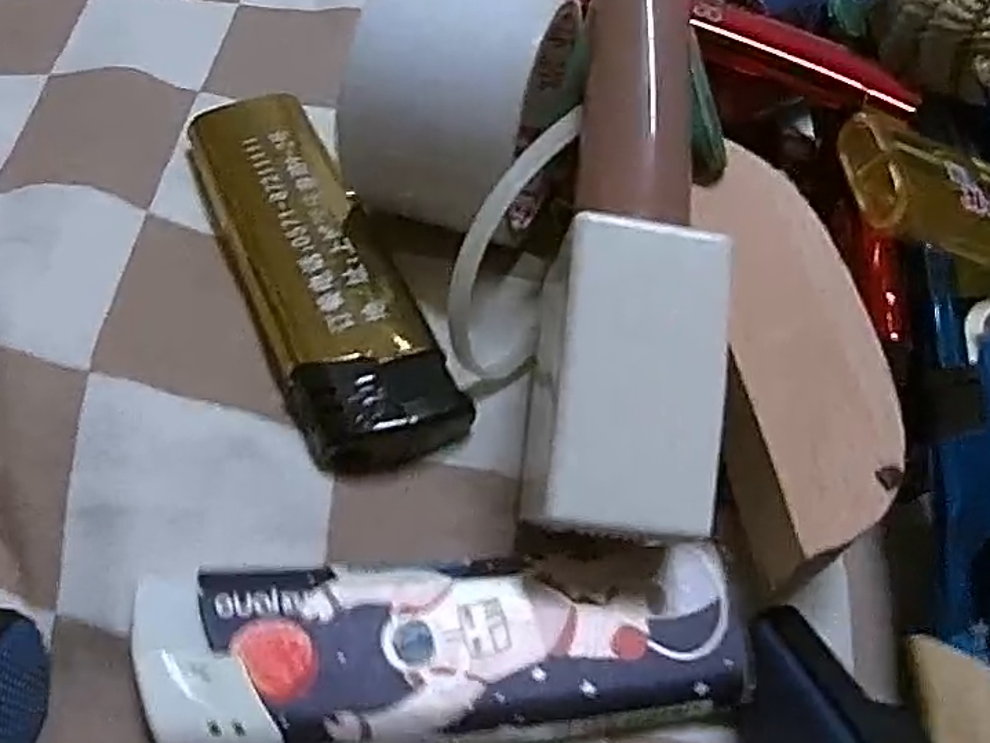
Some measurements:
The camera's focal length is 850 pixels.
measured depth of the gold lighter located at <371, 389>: 123 mm
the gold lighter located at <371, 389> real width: 23 mm
